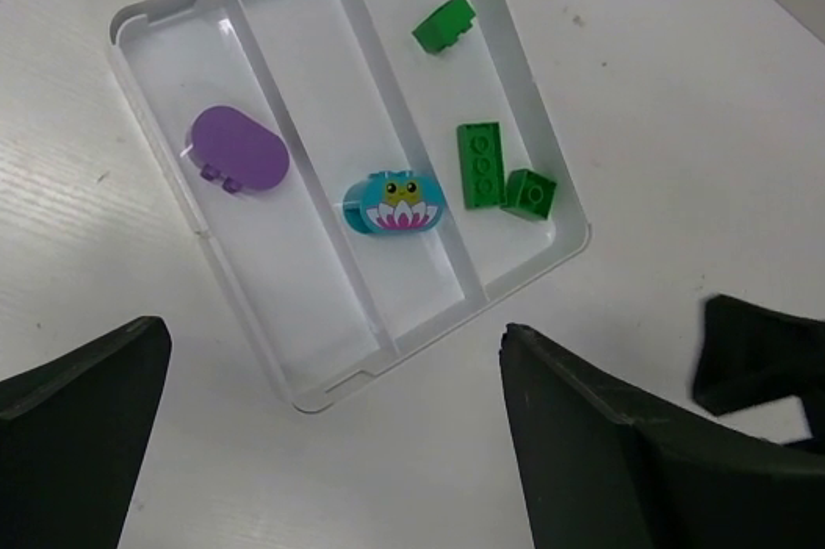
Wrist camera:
The side-to-side move that centers the gripper on the white divided tray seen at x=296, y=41 is 36 mm to the left.
Horizontally, the green lego brick seen at x=481, y=152 is offset from the gripper to the right.
